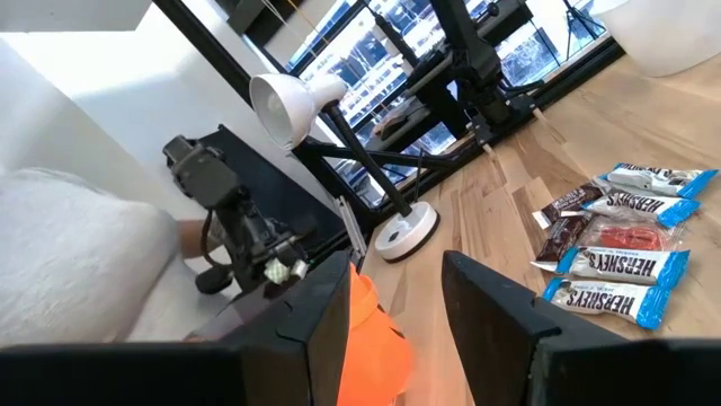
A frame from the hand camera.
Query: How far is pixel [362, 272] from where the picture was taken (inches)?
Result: Roughly 28.2 inches from the viewpoint.
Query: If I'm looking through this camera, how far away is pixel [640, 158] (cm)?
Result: Its depth is about 38.3 centimeters.
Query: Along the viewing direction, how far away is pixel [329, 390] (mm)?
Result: Roughly 77 millimeters.
